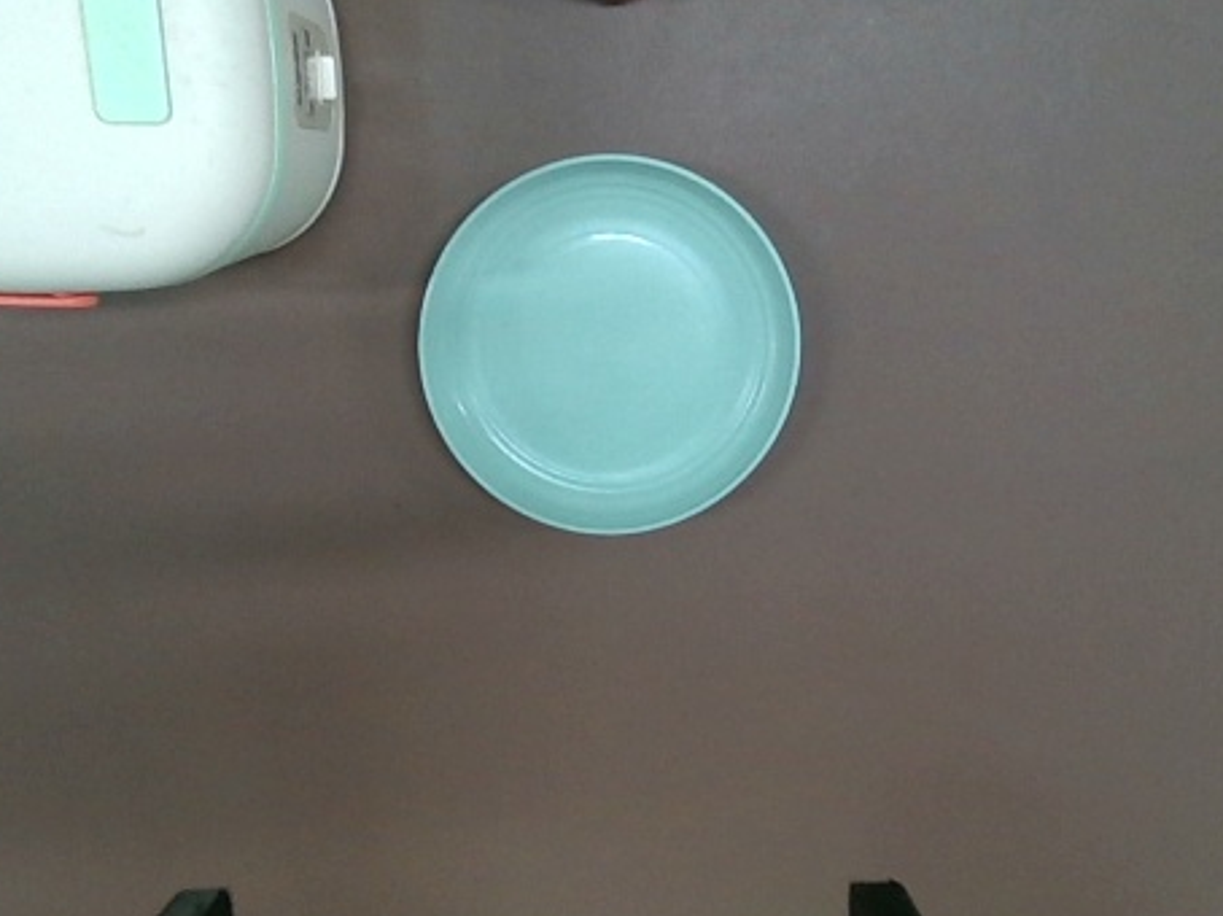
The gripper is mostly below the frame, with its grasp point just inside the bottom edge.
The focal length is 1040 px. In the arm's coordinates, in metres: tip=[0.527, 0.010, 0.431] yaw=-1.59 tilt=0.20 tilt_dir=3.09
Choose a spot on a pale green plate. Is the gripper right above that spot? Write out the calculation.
Pale green plate: at (607, 346)
Where the gripper would land: (607, 358)
Offset right in the image ~ 0.000 m
Offset up in the image ~ 0.006 m
Image right, in the arm's axes = (cos(yaw), sin(yaw)) = (cos(-1.59), sin(-1.59)) = (-0.019, -1.000)
Image up, in the arm's axes = (-sin(yaw), cos(yaw)) = (1.000, -0.019)
Move = offset right * image right + offset up * image up = 0.000 * (-0.019, -1.000) + 0.006 * (1.000, -0.019) = (0.006, 0.000) m
Goal = tip + move = (0.527, 0.010) + (0.006, 0.000) = (0.533, 0.010) m
Length of the move = sqrt(0.006**2 + 0.000**2) = 0.006 m
Lined up (within 0.02 m)? 0.006 < 0.02, so yes
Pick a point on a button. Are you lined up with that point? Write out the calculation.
Button: at (130, 52)
Where the gripper would land: (607, 358)
Offset right in the image ~ -0.153 m
Offset up in the image ~ 0.139 m
Image right, in the arm's axes = (cos(yaw), sin(yaw)) = (cos(-1.59), sin(-1.59)) = (-0.019, -1.000)
Image up, in the arm's axes = (-sin(yaw), cos(yaw)) = (1.000, -0.019)
Move = offset right * image right + offset up * image up = -0.153 * (-0.019, -1.000) + 0.139 * (1.000, -0.019) = (0.142, 0.150) m
Goal = tip + move = (0.527, 0.010) + (0.142, 0.150) = (0.669, 0.160) m
Length of the move = sqrt(0.142**2 + 0.150**2) = 0.207 m
Lined up (within 0.02 m)? 0.207 >= 0.02, so no
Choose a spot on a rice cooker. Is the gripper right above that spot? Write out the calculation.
Rice cooker: at (17, 87)
Where the gripper would land: (607, 358)
Offset right in the image ~ -0.192 m
Offset up in the image ~ 0.128 m
Image right, in the arm's axes = (cos(yaw), sin(yaw)) = (cos(-1.59), sin(-1.59)) = (-0.019, -1.000)
Image up, in the arm's axes = (-sin(yaw), cos(yaw)) = (1.000, -0.019)
Move = offset right * image right + offset up * image up = -0.192 * (-0.019, -1.000) + 0.128 * (1.000, -0.019) = (0.132, 0.190) m
Goal = tip + move = (0.527, 0.010) + (0.132, 0.190) = (0.659, 0.200) m
Length of the move = sqrt(0.132**2 + 0.190**2) = 0.231 m
Lined up (within 0.02 m)? 0.231 >= 0.02, so no
